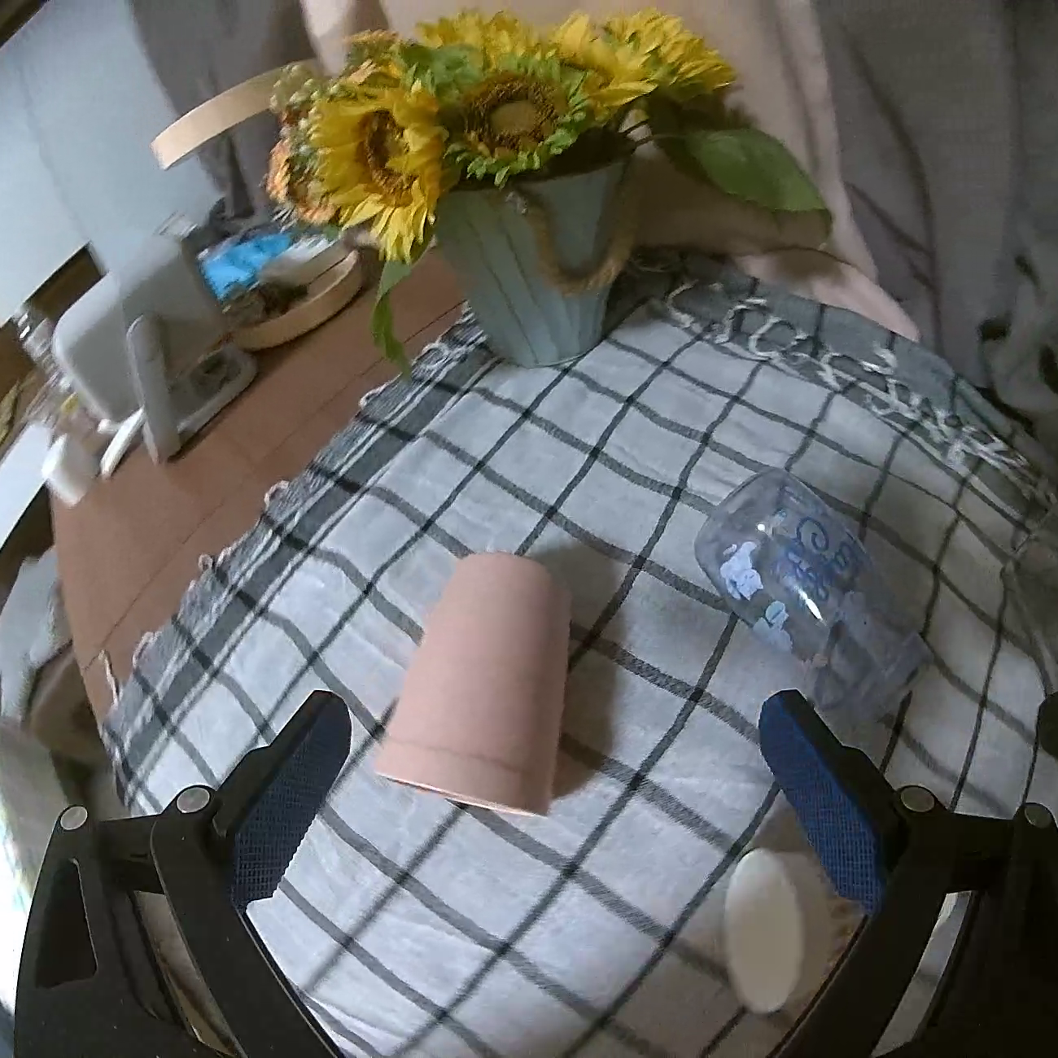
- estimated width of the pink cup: 6.4 centimeters.
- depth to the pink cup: 17.3 centimeters.
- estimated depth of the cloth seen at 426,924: 18.6 centimeters.
